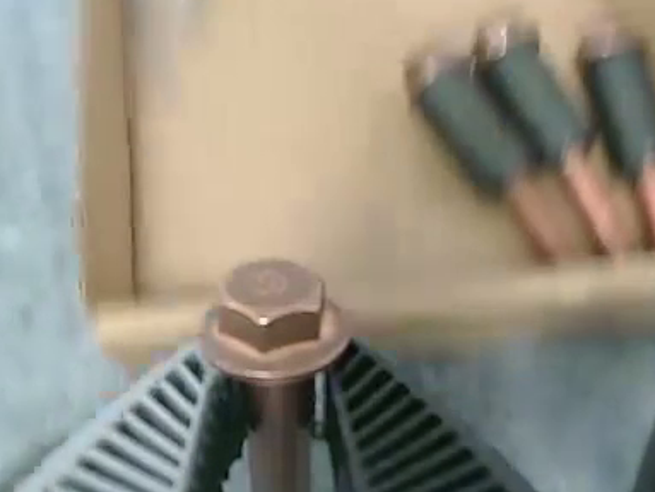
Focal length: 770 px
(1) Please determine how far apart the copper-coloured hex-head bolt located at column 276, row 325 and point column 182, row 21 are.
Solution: 18.9 centimetres
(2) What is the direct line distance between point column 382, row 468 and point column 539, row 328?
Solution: 10.8 centimetres
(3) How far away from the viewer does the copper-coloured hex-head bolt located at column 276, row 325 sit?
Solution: 10.9 centimetres
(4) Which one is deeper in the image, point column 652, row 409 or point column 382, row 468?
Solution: Point column 652, row 409
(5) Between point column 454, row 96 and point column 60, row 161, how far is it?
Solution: 12.3 centimetres
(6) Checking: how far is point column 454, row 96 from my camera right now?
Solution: 22.1 centimetres
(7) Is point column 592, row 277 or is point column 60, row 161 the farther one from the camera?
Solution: Point column 60, row 161
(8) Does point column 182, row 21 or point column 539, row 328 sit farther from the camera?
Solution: Point column 182, row 21
